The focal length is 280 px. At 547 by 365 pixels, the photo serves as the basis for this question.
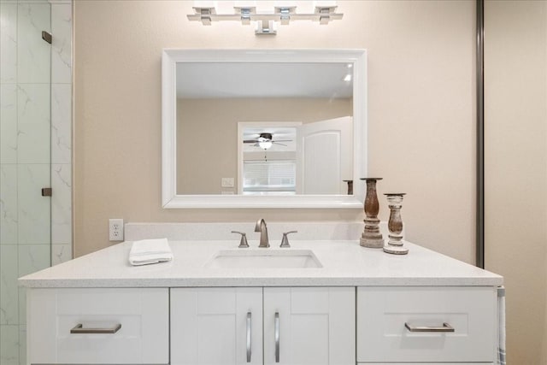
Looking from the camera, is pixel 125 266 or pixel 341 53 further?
pixel 341 53

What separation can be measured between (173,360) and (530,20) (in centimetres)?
195

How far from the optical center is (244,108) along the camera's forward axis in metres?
1.50

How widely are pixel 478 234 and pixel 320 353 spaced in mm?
1167

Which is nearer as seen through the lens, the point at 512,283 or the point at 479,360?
the point at 479,360

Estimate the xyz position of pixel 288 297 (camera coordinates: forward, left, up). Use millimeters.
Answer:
(903, -49, -374)

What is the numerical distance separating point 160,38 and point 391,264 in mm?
1593

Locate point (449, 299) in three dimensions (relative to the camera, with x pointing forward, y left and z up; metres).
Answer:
(0.91, -0.58, -0.38)

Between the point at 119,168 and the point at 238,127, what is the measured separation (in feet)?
2.26

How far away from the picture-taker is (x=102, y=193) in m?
1.50

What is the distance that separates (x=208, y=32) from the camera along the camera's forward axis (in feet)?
4.95

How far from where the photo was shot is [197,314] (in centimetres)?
89

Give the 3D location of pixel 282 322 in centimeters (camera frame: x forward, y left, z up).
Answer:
(90, -3, -45)

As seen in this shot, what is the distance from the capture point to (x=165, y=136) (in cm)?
148

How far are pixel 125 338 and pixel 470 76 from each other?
2.00 meters

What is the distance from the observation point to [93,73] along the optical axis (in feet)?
4.93

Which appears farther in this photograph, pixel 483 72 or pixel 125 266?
pixel 483 72

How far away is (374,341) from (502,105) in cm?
128

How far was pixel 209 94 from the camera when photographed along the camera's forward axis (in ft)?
4.94

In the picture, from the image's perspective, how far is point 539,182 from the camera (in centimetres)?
115

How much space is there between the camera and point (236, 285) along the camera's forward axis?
900 millimetres
